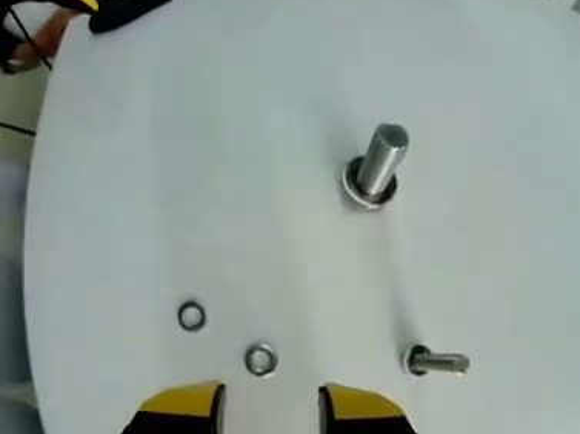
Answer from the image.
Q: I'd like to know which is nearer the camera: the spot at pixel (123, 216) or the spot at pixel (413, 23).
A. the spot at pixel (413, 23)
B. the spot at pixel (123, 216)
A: B
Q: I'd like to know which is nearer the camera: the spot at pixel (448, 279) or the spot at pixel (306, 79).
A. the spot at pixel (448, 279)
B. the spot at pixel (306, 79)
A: A
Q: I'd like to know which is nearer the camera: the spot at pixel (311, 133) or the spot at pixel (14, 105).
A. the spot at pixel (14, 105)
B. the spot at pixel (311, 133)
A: B
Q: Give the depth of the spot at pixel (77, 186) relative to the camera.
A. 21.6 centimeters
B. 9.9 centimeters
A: A
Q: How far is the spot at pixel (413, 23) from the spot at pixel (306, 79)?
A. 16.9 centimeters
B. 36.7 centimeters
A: A
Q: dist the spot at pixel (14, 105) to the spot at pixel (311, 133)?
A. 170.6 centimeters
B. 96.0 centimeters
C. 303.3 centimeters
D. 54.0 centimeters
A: A
